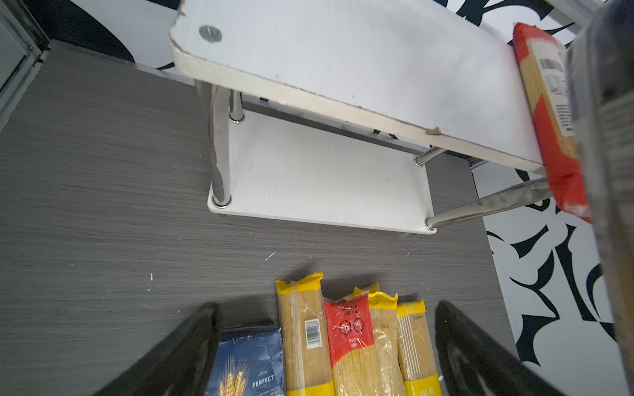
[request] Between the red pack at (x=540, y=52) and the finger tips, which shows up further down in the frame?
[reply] In the frame, the finger tips appear further down.
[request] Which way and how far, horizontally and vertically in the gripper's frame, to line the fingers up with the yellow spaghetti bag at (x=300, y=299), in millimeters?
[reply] You'd move 40 millimeters left and 249 millimeters down.
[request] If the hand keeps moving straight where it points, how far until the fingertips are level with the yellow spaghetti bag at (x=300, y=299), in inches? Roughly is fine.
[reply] 8 inches from the fingertips.
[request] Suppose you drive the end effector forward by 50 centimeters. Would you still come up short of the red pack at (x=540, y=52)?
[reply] no
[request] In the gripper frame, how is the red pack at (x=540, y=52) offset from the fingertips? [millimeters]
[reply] Move 280 millimeters right, 108 millimeters up and 267 millimeters forward.
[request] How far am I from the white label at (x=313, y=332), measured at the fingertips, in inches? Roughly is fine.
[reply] 13 inches in a straight line.
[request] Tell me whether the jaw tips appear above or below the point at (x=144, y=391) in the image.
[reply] In the image, the jaw tips are above the point at (x=144, y=391).
